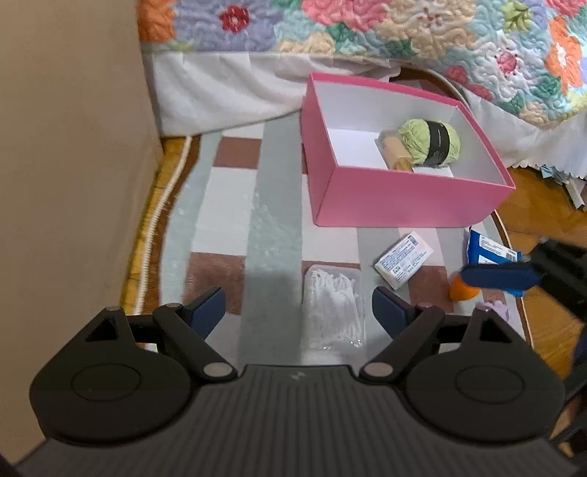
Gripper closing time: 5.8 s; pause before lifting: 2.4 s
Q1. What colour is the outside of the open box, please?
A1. The outside of the open box is pink.

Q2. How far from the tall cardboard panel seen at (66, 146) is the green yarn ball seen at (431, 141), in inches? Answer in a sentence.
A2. They're about 17.7 inches apart.

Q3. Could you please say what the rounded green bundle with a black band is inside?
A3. It is inside the open box.

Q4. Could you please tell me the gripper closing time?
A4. 5.8 s

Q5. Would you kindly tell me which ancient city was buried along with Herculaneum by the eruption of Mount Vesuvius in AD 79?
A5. Pompeii was buried along with Herculaneum in that eruption.

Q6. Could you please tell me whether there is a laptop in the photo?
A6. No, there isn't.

